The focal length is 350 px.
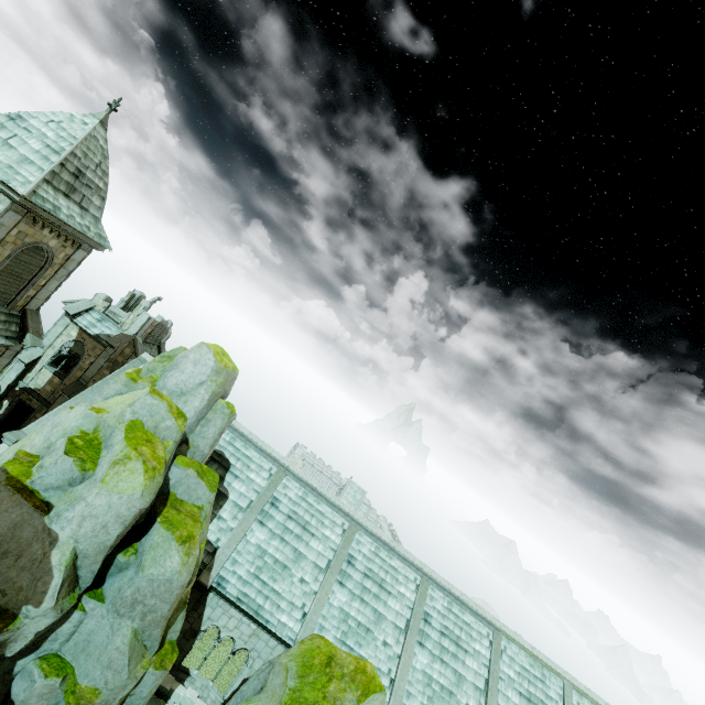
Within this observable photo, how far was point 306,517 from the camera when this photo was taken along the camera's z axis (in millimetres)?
22516

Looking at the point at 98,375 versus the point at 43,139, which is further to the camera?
the point at 98,375

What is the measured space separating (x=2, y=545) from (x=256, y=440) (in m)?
15.5

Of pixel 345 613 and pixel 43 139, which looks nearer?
pixel 43 139

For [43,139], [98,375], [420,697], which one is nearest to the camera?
[43,139]

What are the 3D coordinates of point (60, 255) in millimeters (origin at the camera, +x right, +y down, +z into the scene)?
(-14895, -4965, 17953)

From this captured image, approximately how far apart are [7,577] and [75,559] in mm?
1301

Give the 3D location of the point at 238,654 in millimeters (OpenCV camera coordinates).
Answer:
(-9713, 25761, 30031)

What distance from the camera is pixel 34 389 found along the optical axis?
88.6ft

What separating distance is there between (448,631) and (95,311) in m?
34.7

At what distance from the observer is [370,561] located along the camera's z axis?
2267cm

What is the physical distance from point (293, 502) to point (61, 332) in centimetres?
2251

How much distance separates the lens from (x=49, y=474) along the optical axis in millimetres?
9312

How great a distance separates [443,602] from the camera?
23.2 m

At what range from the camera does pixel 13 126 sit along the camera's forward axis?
619 inches

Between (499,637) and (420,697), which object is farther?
(499,637)

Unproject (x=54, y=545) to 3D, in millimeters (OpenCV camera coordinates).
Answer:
(-7443, 4829, 8805)

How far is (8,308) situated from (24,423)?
14295mm

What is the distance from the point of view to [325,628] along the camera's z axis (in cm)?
1945

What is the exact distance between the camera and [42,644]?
30.5 ft

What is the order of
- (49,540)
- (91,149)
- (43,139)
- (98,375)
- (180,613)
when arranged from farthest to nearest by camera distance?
(98,375), (91,149), (43,139), (180,613), (49,540)

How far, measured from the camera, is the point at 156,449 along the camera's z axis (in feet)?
35.5

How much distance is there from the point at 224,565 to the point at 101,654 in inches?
387
